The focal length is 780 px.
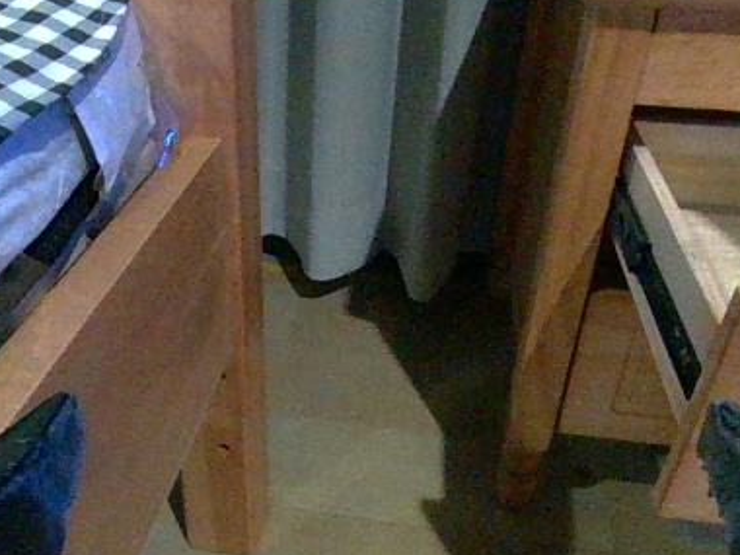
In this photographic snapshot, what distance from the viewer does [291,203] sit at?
3.188ft

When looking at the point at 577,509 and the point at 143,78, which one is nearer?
the point at 143,78

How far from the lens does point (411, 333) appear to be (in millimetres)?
980

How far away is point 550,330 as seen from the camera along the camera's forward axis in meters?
0.601

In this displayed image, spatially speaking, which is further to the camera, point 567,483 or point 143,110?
point 567,483

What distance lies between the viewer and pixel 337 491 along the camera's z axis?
75.3 centimetres

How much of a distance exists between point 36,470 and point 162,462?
327 mm

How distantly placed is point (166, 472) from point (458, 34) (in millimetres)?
563

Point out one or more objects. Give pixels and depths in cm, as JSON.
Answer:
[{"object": "grey curtain", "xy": [361, 2], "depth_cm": 78.3}]

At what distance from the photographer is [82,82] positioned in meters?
0.323

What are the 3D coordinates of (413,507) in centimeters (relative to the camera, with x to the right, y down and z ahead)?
(4.1, 21.7, 74.2)

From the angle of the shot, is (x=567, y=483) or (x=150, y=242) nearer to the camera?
(x=150, y=242)

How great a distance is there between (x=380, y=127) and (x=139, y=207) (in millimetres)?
547

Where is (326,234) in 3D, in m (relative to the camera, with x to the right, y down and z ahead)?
(-0.054, -0.053, 0.950)

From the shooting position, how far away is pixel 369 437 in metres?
0.818

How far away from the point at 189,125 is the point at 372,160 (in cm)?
47.6

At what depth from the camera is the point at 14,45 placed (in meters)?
0.307

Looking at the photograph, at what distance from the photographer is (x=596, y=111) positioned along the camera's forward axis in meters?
0.505
